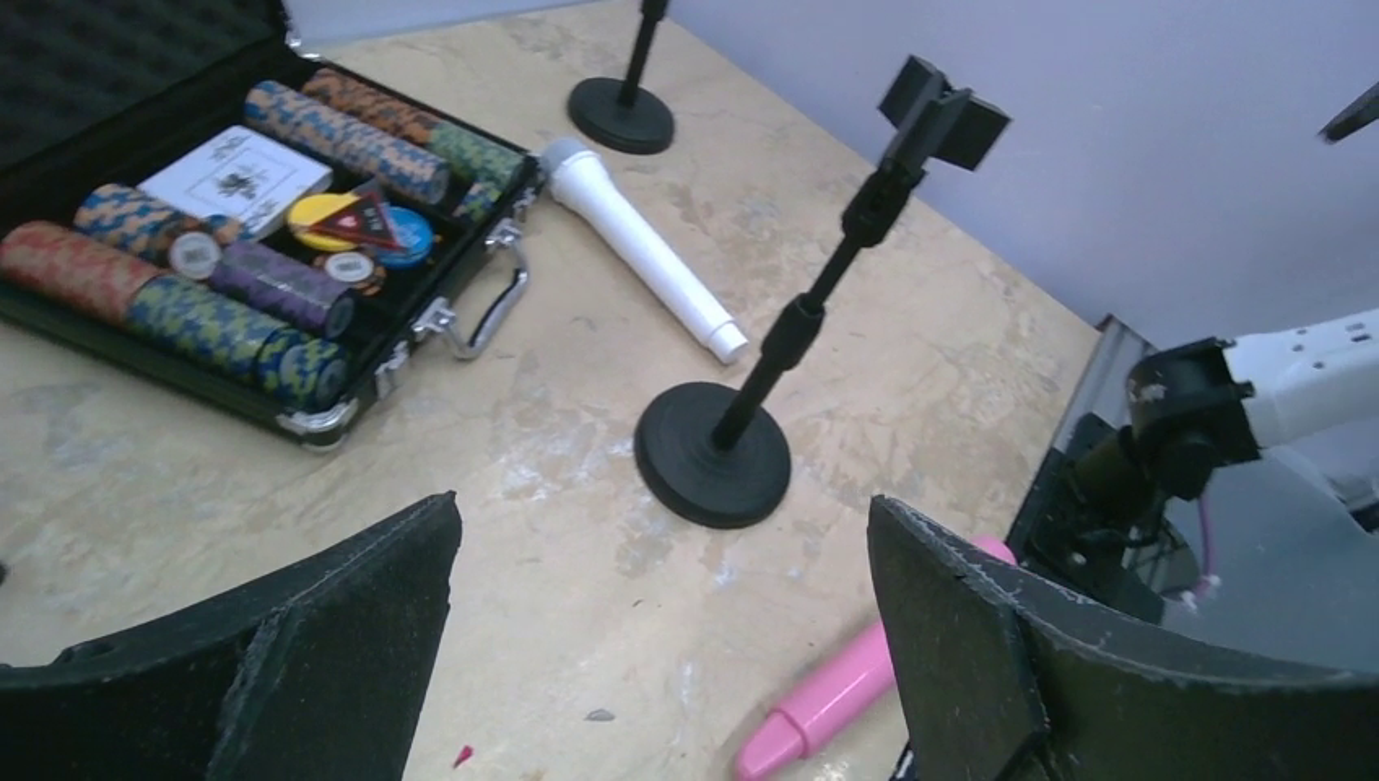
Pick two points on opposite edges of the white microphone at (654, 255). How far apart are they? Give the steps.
Actual size ≈ 22.7 cm
Endpoints: (547, 148), (745, 346)
Size in the image = √((745 - 547)² + (346 - 148)²) = 280 px
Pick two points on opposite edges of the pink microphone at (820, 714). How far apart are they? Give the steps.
Actual size ≈ 3.0 cm
Endpoints: (796, 686), (836, 733)
Size in the image = √((836 - 796)² + (733 - 686)²) = 62 px
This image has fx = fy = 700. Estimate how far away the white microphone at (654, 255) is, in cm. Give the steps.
Depth = focal length · actual size / size in the image = 700 · 22.7 / 280 = 56.8 cm
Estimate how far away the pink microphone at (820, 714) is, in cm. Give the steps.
Depth = focal length · actual size / size in the image = 700 · 3.0 / 62 = 33.9 cm
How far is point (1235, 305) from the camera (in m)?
0.700
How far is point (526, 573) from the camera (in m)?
0.384
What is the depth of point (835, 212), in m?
0.727
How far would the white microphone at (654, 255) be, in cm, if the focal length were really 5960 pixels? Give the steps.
Depth = focal length · actual size / size in the image = 5960 · 22.7 / 280 = 483.2 cm
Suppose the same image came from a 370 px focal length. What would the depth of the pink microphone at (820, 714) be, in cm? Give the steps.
Depth = focal length · actual size / size in the image = 370 · 3.0 / 62 = 17.9 cm
